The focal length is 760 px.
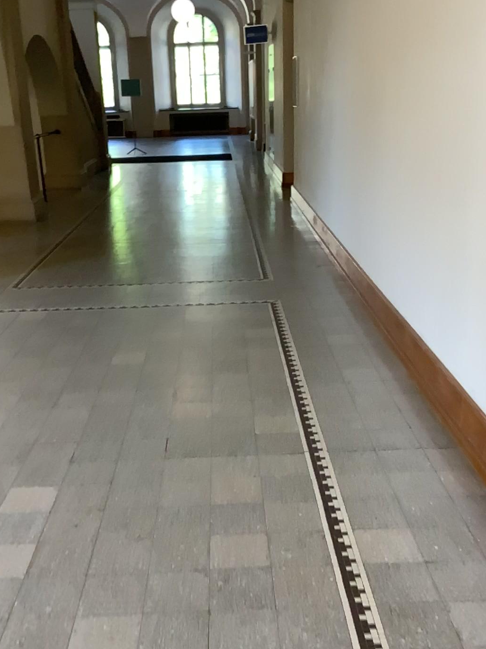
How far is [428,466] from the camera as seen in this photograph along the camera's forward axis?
3.10m

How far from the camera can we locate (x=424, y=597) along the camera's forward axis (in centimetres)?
228

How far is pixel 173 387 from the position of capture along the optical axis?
3.98 meters

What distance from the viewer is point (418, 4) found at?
3792mm

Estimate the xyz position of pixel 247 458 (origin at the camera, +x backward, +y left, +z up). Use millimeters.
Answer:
(-3190, -20, -567)

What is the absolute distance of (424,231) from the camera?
12.5 feet

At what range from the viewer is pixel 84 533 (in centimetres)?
266

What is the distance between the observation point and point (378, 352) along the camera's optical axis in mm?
4436

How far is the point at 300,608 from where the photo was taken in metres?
2.25

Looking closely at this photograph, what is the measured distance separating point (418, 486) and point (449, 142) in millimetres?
1514

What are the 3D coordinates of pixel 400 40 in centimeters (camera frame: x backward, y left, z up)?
(-416, -85, 154)

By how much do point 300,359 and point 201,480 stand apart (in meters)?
1.47

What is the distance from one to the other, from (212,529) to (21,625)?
74 cm

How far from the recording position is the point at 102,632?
216 centimetres

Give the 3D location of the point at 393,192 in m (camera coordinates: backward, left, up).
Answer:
(-4.48, -0.88, 0.77)

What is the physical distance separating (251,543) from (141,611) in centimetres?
48
